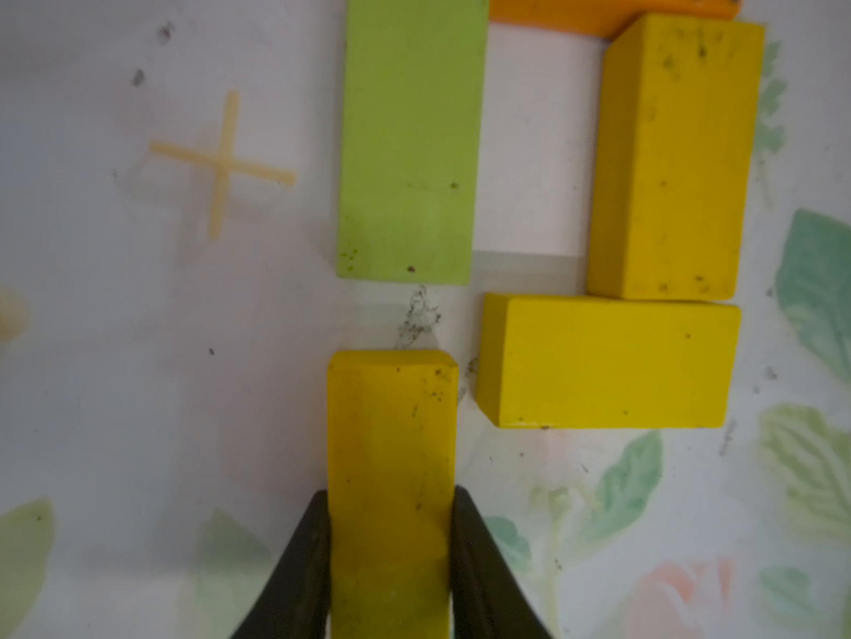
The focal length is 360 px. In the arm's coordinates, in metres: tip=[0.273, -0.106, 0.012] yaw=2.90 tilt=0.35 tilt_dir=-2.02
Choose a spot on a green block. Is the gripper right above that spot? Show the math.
Green block: at (408, 139)
Spot straight below the gripper: (394, 512)
Error right in the image: about 0.002 m
Error up in the image: about 0.086 m
Image right, in the arm's axes = (cos(yaw), sin(yaw)) = (cos(2.90), sin(2.90)) = (-0.971, 0.239)
Image up, in the arm's axes = (-sin(yaw), cos(yaw)) = (-0.239, -0.971)
Move = error right * image right + error up * image up = 0.002 * (-0.971, 0.239) + 0.086 * (-0.239, -0.971) = (-0.022, -0.083) m
New position = tip + move = (0.273, -0.106) + (-0.022, -0.083) = (0.251, -0.189) m
Length of the move = sqrt((-0.022)^2 + (-0.083)^2) = 0.086 m
Lined up (within 0.02 m)? 0.086 >= 0.02, so no
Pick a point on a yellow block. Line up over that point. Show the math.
Yellow block: at (392, 443)
Spot straight below the gripper: (394, 512)
Error right in the image: about -0.002 m
Error up in the image: about 0.025 m
Image right, in the arm's axes = (cos(yaw), sin(yaw)) = (cos(2.90), sin(2.90)) = (-0.971, 0.239)
Image up, in the arm's axes = (-sin(yaw), cos(yaw)) = (-0.239, -0.971)
Move = error right * image right + error up * image up = -0.002 * (-0.971, 0.239) + 0.025 * (-0.239, -0.971) = (-0.004, -0.025) m
New position = tip + move = (0.273, -0.106) + (-0.004, -0.025) = (0.269, -0.131) m
Length of the move = sqrt((-0.004)^2 + (-0.025)^2) = 0.025 m
Already lined up (within 0.02 m)? 0.025 >= 0.02, so no
